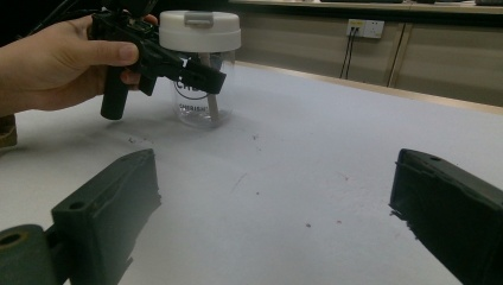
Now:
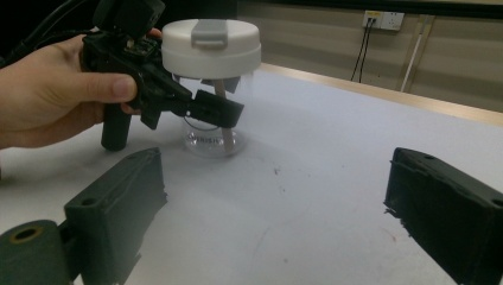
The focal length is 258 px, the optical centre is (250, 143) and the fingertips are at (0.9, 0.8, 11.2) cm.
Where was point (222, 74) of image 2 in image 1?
[208, 48]
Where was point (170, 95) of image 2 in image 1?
[165, 62]
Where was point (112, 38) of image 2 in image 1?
[117, 17]
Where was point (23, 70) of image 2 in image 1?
[41, 38]
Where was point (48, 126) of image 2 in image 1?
[61, 89]
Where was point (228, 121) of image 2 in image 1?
[213, 86]
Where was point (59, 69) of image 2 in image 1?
[72, 38]
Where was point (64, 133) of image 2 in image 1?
[74, 99]
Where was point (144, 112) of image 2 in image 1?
[143, 74]
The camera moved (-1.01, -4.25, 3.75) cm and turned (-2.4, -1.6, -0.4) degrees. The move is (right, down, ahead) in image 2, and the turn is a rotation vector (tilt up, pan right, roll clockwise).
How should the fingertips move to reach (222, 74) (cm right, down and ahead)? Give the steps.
In image 1: (208, 48)
Lens distortion: small
With the camera's turn undone = (208, 48) rotated by (2.4, 1.6, 0.4) degrees = (215, 36)
Parallax in y = 36 - 74 = -38 px
Pixels from centre = 36 - 143 = -107 px
Depth = (focal length × move down - pixels from centre × move ahead) / parallax = (258 × (-4.25) - (-107) × 3.75) / (-38) = (-1096.5 - (-401.25)) / (-38) = -695.25 / (-38) = 18.3 cm
Right of the camera = (x - centre x) × depth / focal length = (222 - 250) × 18.3 / 258 = -2.0 cm
Down from the camera = (y - centre y) × depth / focal length = (74 - 143) × 18.3 / 258 = -4.9 cm
From the fingertips = (right, down, depth) - fingertips = (-2.0, -4.9, 18.3) - (0.9, 0.8, 11.2) = (-2.9, -5.7, 7.1) cm
Would the fingertips close on that exact spot? no
